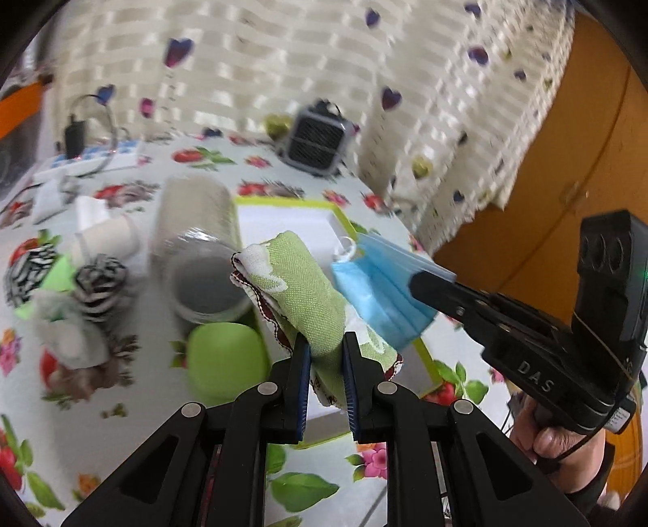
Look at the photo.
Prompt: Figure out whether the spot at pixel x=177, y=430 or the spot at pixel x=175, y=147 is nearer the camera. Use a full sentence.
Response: Of the spot at pixel x=175, y=147 and the spot at pixel x=177, y=430, nearest the camera position is the spot at pixel x=177, y=430.

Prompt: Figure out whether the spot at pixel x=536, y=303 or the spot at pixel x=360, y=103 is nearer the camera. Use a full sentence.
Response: Of the spot at pixel x=360, y=103 and the spot at pixel x=536, y=303, nearest the camera position is the spot at pixel x=360, y=103.

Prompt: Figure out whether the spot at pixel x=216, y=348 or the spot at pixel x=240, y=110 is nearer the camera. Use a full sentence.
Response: Of the spot at pixel x=240, y=110 and the spot at pixel x=216, y=348, nearest the camera position is the spot at pixel x=216, y=348.

